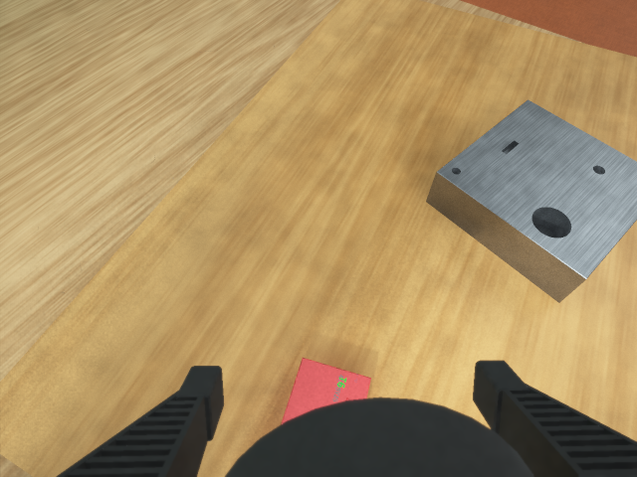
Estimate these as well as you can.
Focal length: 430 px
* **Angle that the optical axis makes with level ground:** 57 deg
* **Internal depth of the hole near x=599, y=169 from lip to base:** 0.4 cm
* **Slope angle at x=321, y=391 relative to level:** 0 deg
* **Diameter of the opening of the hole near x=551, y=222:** 2.7 cm
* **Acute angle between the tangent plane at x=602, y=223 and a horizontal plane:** 0 deg
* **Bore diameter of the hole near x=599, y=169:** 0.9 cm
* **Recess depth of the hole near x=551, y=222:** 2.1 cm
